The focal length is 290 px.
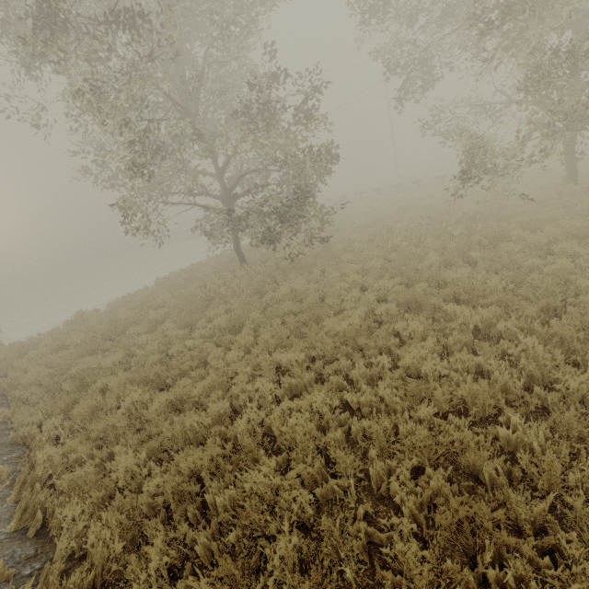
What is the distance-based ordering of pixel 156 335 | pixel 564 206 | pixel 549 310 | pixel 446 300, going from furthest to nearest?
pixel 564 206
pixel 156 335
pixel 446 300
pixel 549 310

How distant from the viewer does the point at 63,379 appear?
32.1ft

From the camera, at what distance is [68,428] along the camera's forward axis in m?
6.87

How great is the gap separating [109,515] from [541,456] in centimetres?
548

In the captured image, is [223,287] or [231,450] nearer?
[231,450]

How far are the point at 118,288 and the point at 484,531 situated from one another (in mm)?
28928

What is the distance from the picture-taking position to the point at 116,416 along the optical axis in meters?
6.13

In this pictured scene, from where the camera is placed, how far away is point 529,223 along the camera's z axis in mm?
10375

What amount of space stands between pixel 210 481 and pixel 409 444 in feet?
9.70

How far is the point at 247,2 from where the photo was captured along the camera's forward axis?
14.2 meters

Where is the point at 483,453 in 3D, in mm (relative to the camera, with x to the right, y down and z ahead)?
(2295, 1927, 3574)

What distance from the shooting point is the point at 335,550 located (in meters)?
3.30

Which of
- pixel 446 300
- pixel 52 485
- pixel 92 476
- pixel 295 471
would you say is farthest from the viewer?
pixel 446 300

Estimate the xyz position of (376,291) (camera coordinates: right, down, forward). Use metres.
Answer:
(2.55, -0.10, 9.12)

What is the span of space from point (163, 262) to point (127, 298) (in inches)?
735

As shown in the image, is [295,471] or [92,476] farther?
[92,476]

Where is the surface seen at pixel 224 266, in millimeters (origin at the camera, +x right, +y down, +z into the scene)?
(-4154, -1656, 17375)

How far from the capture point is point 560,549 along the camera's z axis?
2844 millimetres

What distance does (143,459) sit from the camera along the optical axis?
16.5ft

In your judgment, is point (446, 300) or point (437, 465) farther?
point (446, 300)

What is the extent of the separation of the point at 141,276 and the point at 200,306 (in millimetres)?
19989
